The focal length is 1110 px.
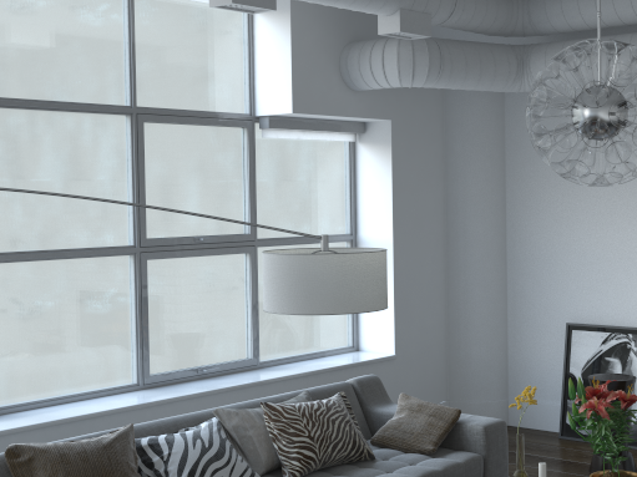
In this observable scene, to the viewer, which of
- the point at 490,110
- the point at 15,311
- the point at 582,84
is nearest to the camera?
the point at 582,84

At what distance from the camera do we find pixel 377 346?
295 inches

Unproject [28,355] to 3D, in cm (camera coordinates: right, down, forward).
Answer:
(-588, 238, 2303)

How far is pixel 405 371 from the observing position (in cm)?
747

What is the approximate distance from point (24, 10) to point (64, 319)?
21.2 ft

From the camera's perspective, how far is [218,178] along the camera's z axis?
1090 inches

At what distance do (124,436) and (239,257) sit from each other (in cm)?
2340

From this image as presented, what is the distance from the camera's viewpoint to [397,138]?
24.2ft

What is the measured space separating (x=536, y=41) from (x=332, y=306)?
4487mm

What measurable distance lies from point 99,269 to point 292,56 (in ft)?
60.8

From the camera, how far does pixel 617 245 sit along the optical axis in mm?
7193

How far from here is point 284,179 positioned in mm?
27761

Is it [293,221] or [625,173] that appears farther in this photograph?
[293,221]

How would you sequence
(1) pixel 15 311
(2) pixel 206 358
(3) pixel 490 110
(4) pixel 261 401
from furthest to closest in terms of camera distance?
(2) pixel 206 358, (1) pixel 15 311, (3) pixel 490 110, (4) pixel 261 401

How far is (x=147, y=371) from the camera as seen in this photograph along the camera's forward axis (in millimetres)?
6287

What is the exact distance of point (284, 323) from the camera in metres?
29.1

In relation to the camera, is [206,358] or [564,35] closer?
[564,35]

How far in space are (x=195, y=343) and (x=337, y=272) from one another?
76.9 feet

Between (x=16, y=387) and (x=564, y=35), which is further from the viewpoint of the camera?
(x=16, y=387)

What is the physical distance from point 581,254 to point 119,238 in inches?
742

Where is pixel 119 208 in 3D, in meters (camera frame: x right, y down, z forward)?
(-4.39, -0.66, 24.92)

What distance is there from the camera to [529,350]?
303 inches

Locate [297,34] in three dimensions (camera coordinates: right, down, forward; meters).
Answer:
(-0.12, -1.23, 6.67)
